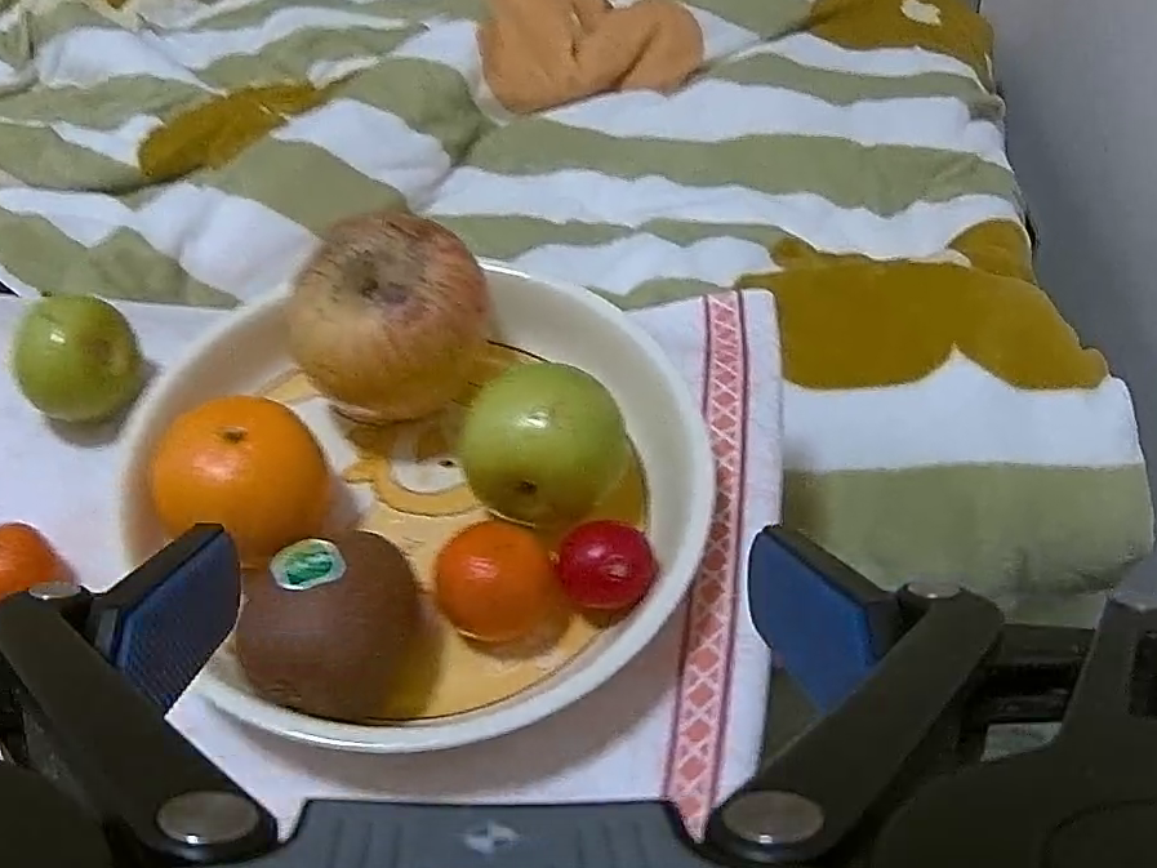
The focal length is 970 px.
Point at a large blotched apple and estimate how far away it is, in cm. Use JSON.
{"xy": [391, 301], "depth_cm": 31.9}
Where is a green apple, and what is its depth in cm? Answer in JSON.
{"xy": [541, 440], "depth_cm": 29.6}
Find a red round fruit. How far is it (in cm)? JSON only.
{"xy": [605, 562], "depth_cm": 27.7}
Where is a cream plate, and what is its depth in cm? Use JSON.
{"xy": [563, 324], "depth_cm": 36.4}
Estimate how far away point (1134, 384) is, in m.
0.750
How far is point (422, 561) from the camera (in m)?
0.314
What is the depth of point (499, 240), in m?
0.727
